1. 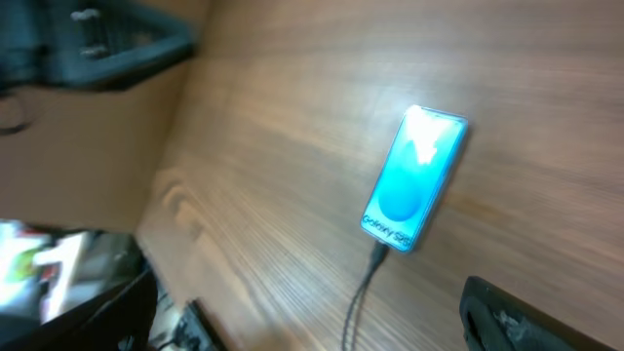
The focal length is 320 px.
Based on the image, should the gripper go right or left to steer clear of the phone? Left
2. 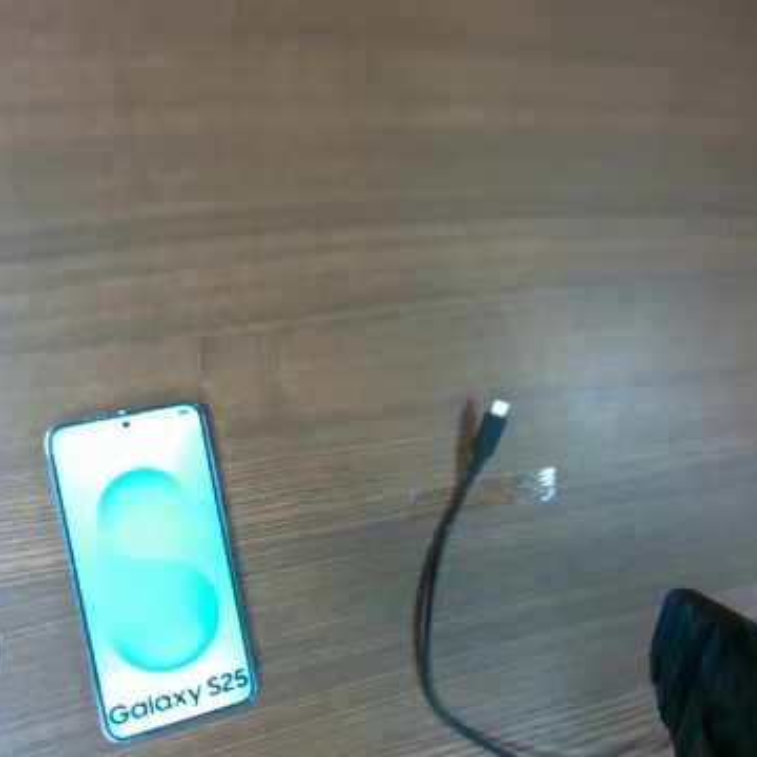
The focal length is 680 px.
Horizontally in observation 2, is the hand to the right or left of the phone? Right
